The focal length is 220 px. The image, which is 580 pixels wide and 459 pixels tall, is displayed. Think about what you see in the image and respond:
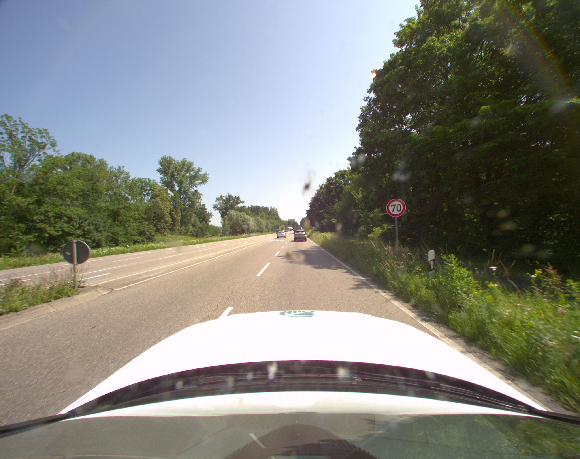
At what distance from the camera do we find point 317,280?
6.74 m

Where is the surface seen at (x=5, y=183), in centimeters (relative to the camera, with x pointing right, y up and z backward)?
(-2975, 456, -2241)

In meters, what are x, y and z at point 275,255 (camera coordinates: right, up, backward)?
(-1.19, -1.72, -13.63)

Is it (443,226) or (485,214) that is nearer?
(485,214)

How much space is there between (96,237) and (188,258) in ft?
93.6

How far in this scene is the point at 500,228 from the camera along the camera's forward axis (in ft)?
38.4

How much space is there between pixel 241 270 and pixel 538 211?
1262 cm

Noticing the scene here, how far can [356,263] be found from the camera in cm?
876

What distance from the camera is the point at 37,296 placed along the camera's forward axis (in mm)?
4484

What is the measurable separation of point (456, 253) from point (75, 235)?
4378 centimetres

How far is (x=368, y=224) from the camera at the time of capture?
2986cm

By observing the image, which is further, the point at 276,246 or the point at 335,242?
the point at 276,246

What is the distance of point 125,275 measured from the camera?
8513mm

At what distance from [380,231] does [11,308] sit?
95.5ft

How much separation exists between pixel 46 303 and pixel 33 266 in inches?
770

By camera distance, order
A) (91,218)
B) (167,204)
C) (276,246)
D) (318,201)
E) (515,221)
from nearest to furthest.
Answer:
(515,221) < (276,246) < (91,218) < (167,204) < (318,201)

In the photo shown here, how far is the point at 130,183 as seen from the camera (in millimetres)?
39370

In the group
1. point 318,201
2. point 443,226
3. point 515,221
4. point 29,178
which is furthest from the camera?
point 318,201

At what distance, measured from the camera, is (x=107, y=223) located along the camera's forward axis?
34.2 m

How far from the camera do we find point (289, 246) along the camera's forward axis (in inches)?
849

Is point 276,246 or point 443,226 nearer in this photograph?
point 443,226

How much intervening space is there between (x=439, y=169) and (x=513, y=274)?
16.5ft

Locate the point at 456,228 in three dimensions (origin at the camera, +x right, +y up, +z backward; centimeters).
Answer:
(1092, 1, -1455)
